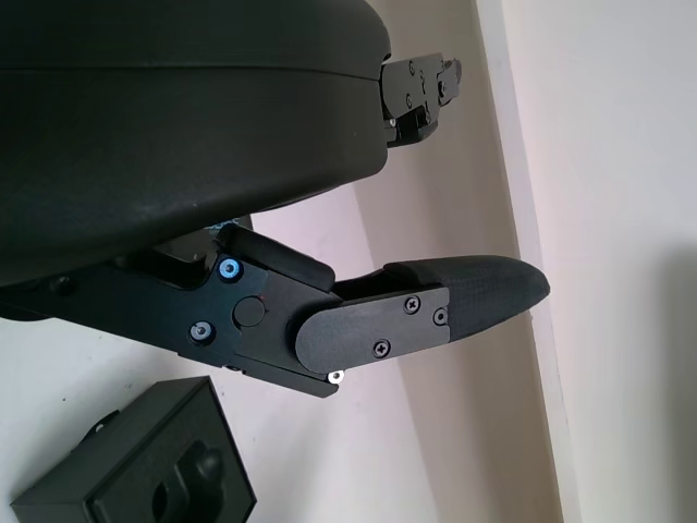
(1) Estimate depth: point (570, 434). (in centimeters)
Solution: Close to 59.1 cm.
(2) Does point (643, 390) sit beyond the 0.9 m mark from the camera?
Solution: No.
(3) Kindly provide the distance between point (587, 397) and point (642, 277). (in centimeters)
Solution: About 18.0 cm apart.
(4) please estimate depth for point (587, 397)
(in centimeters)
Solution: The depth is 56.5 cm.
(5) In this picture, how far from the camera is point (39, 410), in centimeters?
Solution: Roughly 15.2 cm.
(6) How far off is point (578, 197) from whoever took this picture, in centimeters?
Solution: It's roughly 47.8 cm from the lens.
